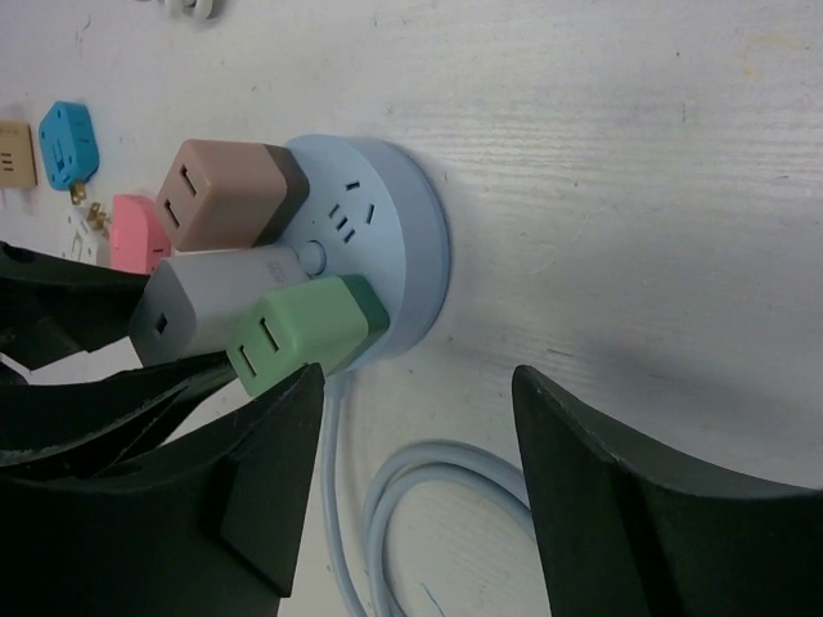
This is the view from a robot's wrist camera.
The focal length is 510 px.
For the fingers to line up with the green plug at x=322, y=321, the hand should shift 3.2 centimetres left.
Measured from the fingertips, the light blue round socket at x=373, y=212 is 7.1 centimetres away.
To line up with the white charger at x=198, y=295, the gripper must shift left.
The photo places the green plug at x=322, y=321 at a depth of 17.0 centimetres.
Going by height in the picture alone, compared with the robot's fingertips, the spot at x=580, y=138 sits higher.
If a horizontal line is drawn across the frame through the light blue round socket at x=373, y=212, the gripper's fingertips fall below it.
